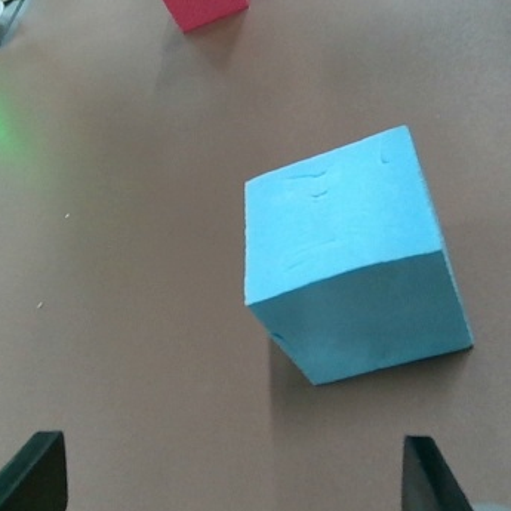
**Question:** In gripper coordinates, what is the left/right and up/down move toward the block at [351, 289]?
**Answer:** right 3.4 cm; up 4.2 cm

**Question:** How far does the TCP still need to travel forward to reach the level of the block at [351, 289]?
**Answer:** 1.8 cm

